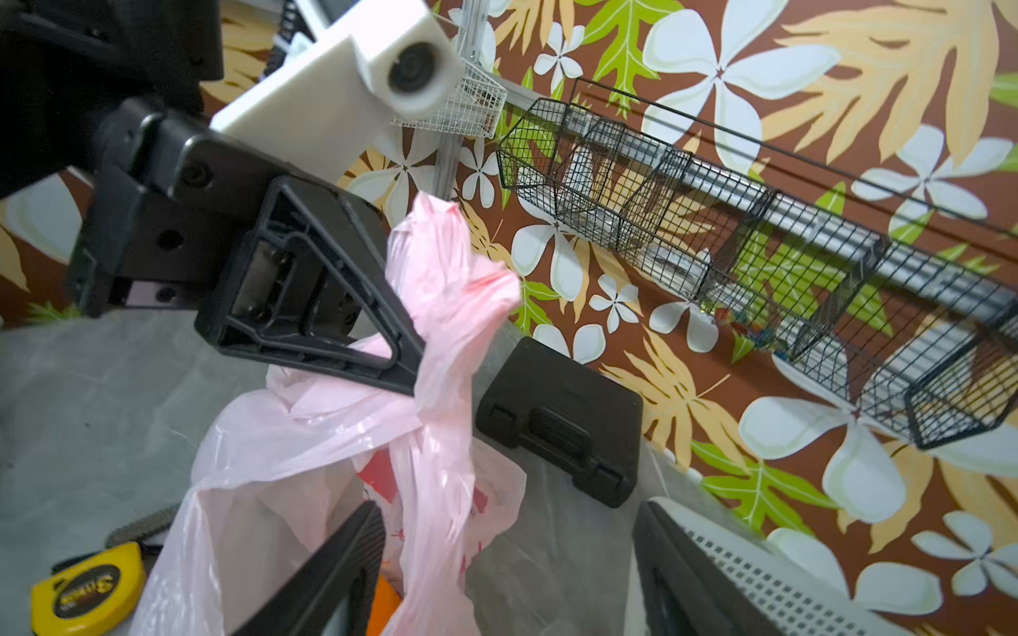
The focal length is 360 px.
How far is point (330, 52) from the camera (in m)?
0.117
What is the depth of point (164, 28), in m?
0.134
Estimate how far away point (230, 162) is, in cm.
10.8
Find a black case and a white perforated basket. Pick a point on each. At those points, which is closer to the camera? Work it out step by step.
Black case: at (553, 407), depth ≈ 52.2 cm
White perforated basket: at (468, 113), depth ≈ 61.5 cm
Comparison: 52.2 < 61.5
Closer: black case
